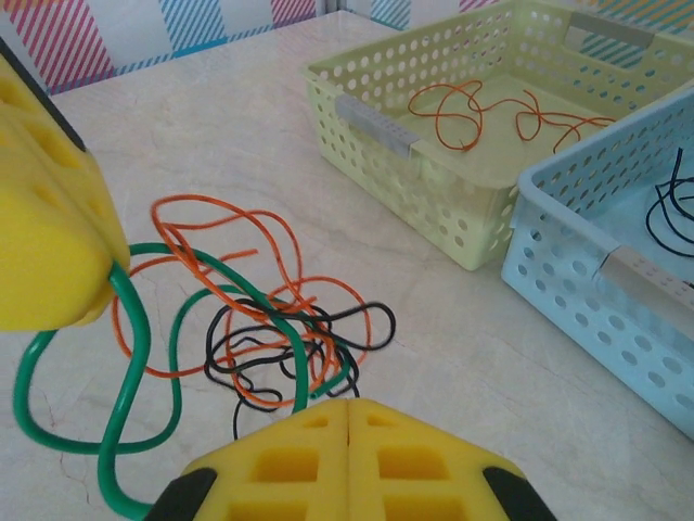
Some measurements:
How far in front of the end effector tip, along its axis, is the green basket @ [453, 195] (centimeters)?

18.5 cm.

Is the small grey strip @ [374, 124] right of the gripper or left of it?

Right.

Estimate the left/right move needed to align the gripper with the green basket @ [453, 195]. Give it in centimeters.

Right 6.6 cm.

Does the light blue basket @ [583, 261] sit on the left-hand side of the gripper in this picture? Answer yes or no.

No.

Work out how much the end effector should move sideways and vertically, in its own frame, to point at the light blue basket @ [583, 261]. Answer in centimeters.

Right 12.1 cm and down 2.2 cm.

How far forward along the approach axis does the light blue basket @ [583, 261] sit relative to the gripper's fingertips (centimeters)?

12.6 cm.

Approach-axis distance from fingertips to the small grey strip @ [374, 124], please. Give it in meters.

0.222 m.

